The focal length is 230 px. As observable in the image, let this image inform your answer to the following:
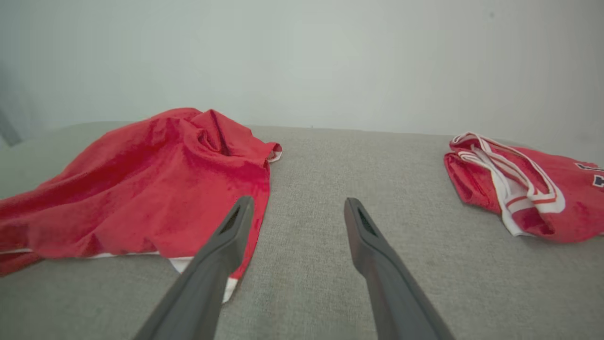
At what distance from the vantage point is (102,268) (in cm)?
19.2

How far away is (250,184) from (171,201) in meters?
0.076

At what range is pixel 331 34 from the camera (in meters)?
0.529

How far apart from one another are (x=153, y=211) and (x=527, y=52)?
0.765 m

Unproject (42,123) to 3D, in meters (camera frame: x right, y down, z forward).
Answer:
(-0.967, -0.184, 0.816)

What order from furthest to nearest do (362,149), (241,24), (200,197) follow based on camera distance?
(241,24) > (362,149) > (200,197)

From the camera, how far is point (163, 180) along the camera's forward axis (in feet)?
0.700

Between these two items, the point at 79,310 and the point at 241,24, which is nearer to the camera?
the point at 79,310

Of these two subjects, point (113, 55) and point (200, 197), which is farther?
point (113, 55)

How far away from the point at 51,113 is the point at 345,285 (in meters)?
1.155

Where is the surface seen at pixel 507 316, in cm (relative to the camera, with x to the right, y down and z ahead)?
(14.6, 10.2, 15.3)

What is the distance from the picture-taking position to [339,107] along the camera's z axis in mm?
628

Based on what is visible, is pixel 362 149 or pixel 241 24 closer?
pixel 362 149

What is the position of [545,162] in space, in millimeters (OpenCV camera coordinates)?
(298, -12, 264)

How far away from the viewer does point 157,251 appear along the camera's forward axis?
0.186 m

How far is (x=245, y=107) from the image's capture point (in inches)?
26.35

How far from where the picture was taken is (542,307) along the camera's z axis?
15.6 centimetres

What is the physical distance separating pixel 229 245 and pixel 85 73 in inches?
37.19

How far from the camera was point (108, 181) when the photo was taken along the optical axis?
0.242 meters

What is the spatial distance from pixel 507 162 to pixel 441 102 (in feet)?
1.337

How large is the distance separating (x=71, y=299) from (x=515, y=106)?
86.3cm

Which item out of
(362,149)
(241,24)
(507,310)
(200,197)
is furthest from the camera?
(241,24)

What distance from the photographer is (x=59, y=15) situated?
1.937ft
